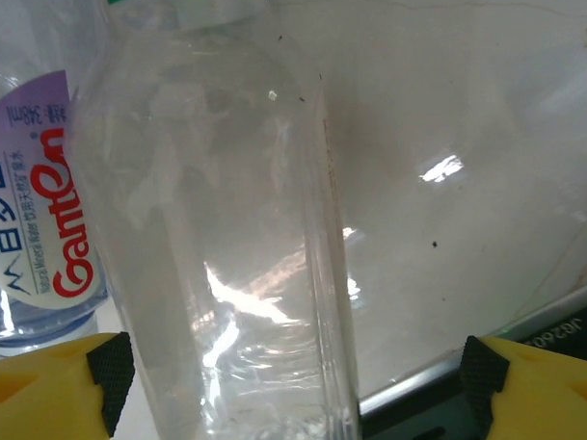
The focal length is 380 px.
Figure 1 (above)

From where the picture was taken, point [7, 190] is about 3.7 in away.
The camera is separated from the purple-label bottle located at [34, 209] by 3.9 in.
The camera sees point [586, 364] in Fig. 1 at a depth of 2.9 in.
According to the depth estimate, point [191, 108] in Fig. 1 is 4.8 in from the camera.
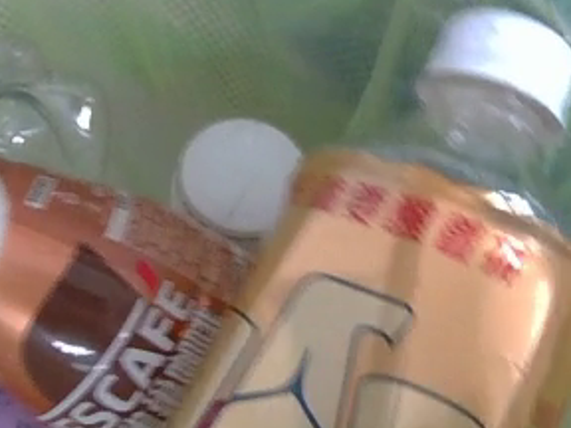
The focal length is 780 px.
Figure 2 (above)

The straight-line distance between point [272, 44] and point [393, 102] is 1.7 in.
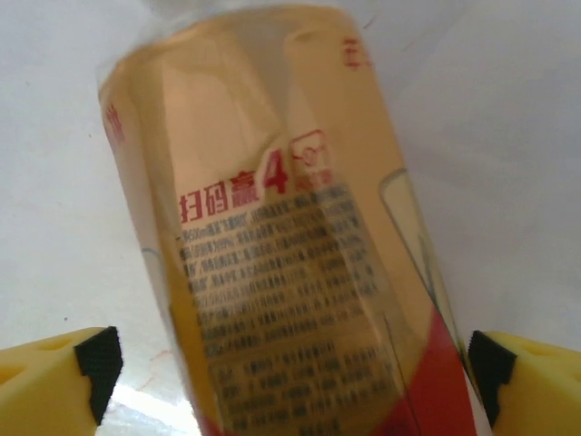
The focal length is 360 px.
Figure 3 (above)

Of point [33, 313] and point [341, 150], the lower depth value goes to point [341, 150].
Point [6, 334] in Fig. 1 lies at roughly 4.3 in from the camera.
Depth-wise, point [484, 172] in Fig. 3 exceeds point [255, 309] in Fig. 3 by 2.2 in.
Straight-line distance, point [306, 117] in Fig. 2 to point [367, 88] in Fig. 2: 1.2 in.
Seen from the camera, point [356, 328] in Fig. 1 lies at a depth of 6.2 in.
